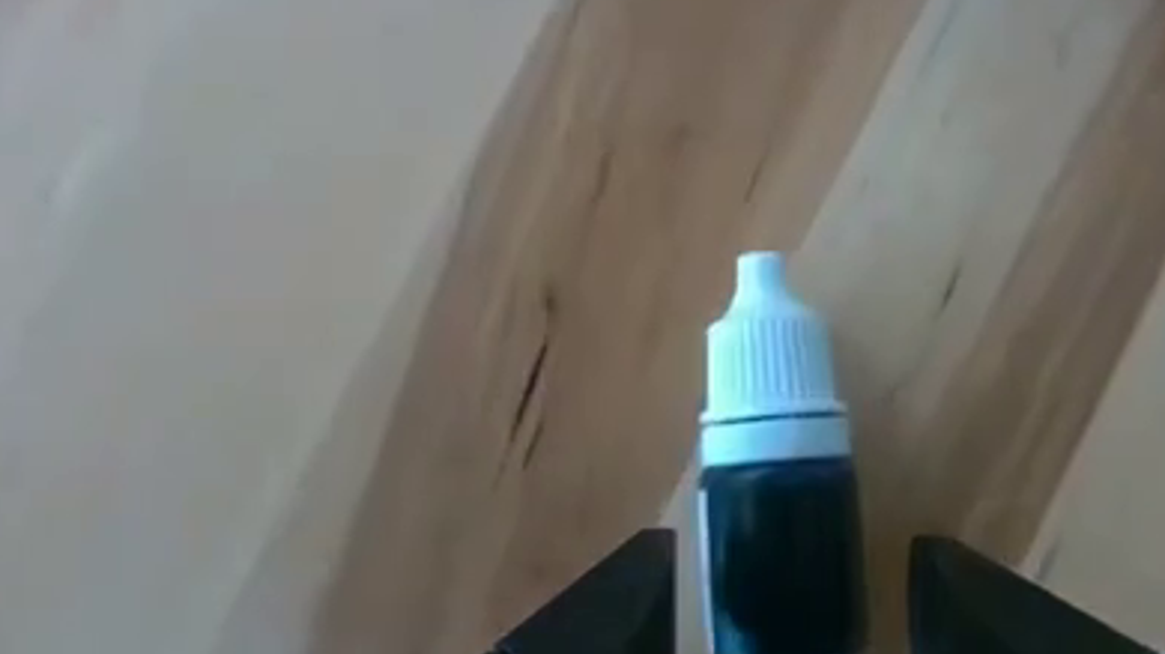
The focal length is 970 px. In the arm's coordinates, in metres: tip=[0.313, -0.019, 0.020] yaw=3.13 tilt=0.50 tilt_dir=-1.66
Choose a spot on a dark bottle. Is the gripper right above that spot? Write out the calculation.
Dark bottle: pixel (784, 589)
Where the gripper would land: (805, 585)
Error right in the image ~ -0.003 m
Error up in the image ~ -0.001 m
Image right, in the arm's axes = (cos(yaw), sin(yaw)) = (cos(3.13), sin(3.13)) = (-1.000, 0.012)
Image up, in the arm's axes = (-sin(yaw), cos(yaw)) = (-0.012, -1.000)
Move = error right * image right + error up * image up = -0.003 * (-1.000, 0.012) + (-0.001) * (-0.012, -1.000) = (0.003, 0.001) m
Goal = tip + move = (0.313, -0.019) + (0.003, 0.001) = (0.316, -0.018) m
Length of the move = sqrt(0.003**2 + 0.001**2) = 0.003 m
Lined up (within 0.02 m)? 0.003 < 0.02, so yes
